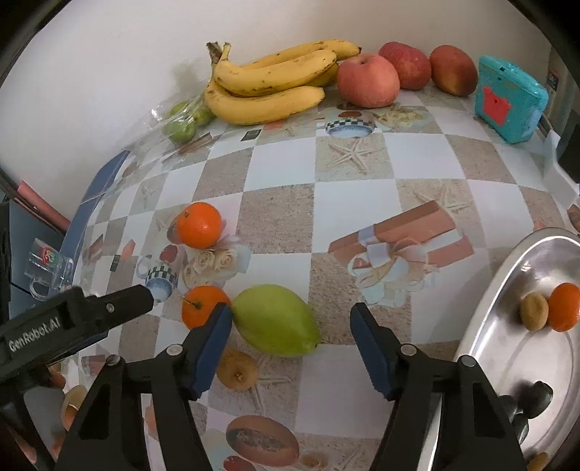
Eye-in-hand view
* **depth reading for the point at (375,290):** 0.13 m
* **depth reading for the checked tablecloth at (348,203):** 0.16 m
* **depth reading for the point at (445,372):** 0.06 m
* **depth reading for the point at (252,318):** 0.11 m
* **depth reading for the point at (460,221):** 0.13 m
